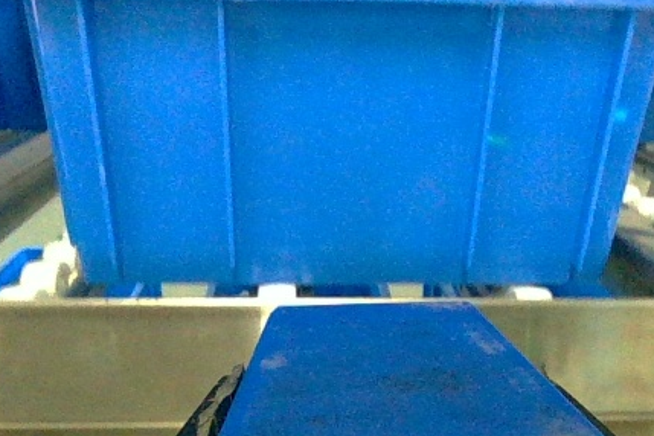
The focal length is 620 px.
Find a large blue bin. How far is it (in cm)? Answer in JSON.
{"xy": [262, 122], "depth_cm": 32.0}
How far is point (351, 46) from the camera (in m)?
0.305
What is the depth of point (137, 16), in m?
0.295
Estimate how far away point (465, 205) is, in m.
0.348
